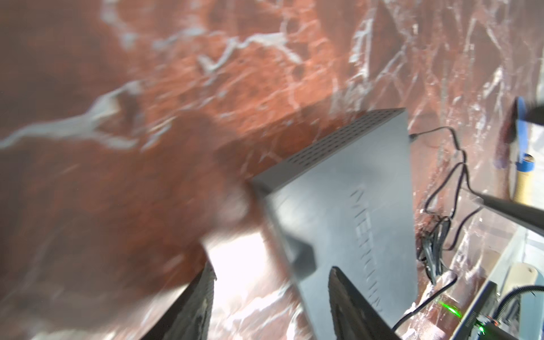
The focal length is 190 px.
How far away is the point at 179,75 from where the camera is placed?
0.079 m

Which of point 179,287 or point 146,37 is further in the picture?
point 179,287

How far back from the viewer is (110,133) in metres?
0.072

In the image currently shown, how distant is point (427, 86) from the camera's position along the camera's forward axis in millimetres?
165

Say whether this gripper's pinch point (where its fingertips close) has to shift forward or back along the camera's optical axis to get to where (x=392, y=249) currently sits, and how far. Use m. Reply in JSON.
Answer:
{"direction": "forward", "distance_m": 0.039}

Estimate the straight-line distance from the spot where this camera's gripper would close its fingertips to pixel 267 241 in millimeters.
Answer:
23

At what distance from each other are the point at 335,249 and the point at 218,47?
10.9 cm

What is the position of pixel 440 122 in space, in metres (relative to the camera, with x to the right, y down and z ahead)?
(0.165, -0.043, 0.186)

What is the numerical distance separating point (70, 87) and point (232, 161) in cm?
6.2

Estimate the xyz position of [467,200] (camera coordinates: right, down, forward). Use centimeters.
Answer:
(26.4, 3.9, 25.6)

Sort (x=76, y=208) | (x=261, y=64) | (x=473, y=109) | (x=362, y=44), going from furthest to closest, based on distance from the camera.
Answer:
(x=473, y=109), (x=362, y=44), (x=261, y=64), (x=76, y=208)

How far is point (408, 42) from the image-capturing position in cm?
14.2

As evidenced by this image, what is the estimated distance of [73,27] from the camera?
2.46 inches

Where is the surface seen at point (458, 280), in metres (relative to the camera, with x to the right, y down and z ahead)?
(0.295, 0.162, 0.299)

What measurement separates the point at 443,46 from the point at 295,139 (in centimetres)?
16.8

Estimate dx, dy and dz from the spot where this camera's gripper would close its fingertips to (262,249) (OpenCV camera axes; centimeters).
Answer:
(-0.4, -0.6, 1.9)

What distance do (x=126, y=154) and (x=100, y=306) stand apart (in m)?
0.061

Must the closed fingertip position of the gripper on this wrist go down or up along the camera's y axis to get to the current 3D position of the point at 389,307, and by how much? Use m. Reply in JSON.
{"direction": "down", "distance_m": 0.048}

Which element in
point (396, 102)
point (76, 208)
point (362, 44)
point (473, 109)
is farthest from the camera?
point (473, 109)

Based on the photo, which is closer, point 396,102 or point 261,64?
point 261,64

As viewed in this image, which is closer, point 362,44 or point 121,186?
point 121,186

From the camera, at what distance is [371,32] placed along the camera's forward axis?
12.3cm

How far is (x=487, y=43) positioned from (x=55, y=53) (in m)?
0.345

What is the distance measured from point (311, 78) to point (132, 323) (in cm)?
14.4

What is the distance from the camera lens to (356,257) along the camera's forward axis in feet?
0.376

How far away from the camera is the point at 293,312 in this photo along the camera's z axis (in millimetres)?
135

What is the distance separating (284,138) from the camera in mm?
107
